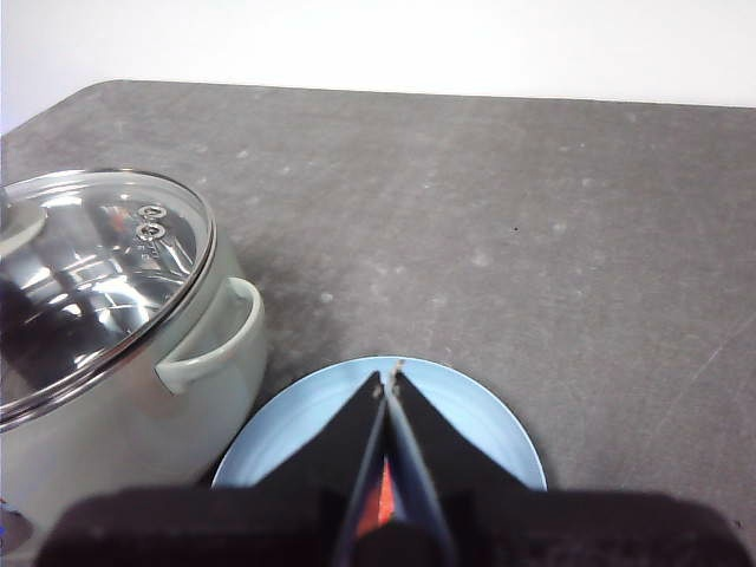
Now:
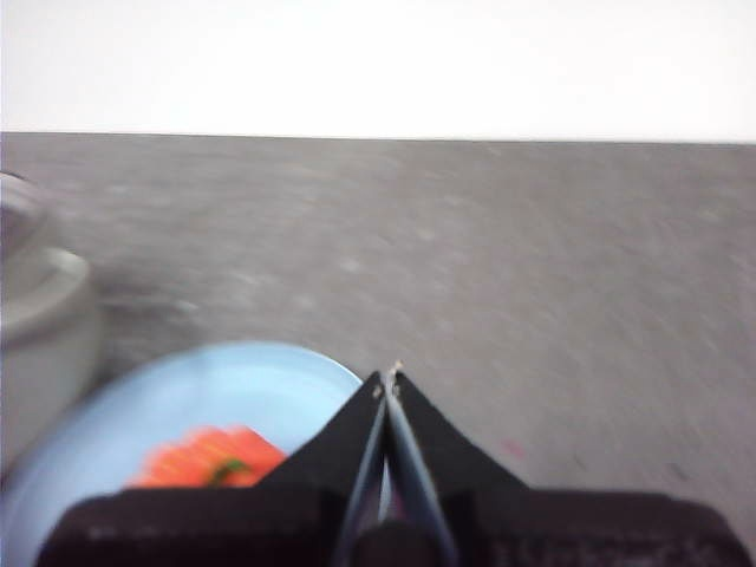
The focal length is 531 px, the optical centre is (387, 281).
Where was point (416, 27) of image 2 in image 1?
out of view
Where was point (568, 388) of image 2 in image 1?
[719, 425]
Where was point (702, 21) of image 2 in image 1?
out of view
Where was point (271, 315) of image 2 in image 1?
[405, 314]
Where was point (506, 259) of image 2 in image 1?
[647, 261]
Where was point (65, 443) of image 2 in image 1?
[244, 446]
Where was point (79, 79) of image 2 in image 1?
[195, 28]
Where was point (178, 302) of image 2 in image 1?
[318, 293]
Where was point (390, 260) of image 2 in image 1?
[521, 255]
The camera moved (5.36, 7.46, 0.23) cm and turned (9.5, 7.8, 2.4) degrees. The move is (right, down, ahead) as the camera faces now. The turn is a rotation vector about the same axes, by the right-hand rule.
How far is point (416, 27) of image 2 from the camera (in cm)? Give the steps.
Same point in image 1: out of view, so can't triangulate
Depth ≈ 69.3 cm
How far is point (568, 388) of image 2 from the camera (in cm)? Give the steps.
Same point in image 1: (719, 425)
Lens distortion: small
Without the rotation = (719, 425) rotated by (-9.5, -7.8, -2.4) degrees = (648, 497)
Disparity in y = 497 - 388 = 109 px
Pixels from centre = 497 - 281 = 216 px
Depth = (focal length × move down - pixels from centre × move ahead) / disparity = (531 × 7.46 - 216 × 0.23) / 109 = (3961.26 - 49.68) / 109 = 3911.58 / 109 = 35.9 cm
